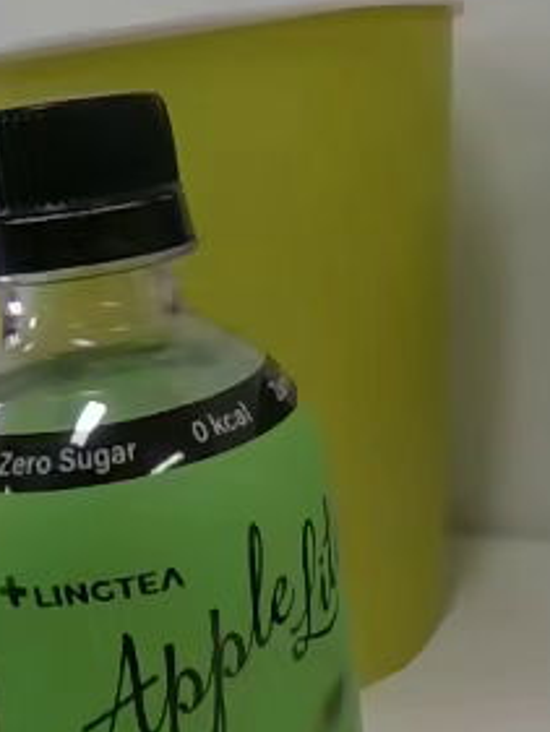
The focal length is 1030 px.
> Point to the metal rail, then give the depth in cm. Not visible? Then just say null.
null
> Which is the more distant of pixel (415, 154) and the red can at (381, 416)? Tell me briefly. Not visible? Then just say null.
null
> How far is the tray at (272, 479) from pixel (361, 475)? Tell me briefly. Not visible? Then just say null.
null
> Find the depth of pixel (228, 58). Tell me briefly.
Looking through the camera, pixel (228, 58) is about 28.7 cm away.
